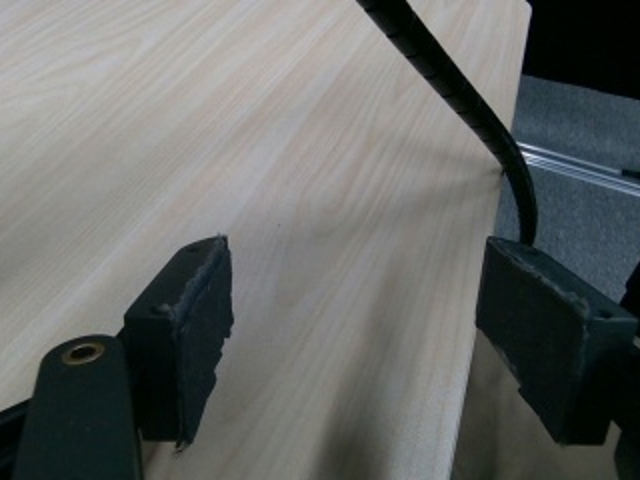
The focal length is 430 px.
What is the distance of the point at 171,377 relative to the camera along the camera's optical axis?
7.0cm

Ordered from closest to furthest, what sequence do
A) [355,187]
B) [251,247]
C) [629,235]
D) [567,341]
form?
[567,341] < [251,247] < [355,187] < [629,235]

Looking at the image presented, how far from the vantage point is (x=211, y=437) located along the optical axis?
12.9 centimetres

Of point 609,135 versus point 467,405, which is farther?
point 609,135

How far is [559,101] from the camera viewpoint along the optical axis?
144.8 centimetres

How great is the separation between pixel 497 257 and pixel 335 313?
0.075 meters

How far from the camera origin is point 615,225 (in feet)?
3.591

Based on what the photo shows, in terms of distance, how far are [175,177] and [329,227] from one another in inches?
2.99

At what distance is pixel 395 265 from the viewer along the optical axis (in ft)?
0.576

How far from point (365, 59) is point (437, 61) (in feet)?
0.508

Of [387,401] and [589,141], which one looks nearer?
[387,401]

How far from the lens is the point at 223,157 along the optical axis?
210 millimetres

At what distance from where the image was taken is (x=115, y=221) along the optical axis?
0.593 ft

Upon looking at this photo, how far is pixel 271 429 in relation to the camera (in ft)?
0.434

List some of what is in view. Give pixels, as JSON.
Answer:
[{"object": "black cable", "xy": [453, 99]}]

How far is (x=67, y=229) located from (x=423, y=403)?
15.3 cm

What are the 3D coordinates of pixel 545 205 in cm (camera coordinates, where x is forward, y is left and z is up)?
(112.5, -58.4, 9.1)

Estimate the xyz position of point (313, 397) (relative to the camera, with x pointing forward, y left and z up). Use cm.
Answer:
(13.9, 0.2, -5.1)
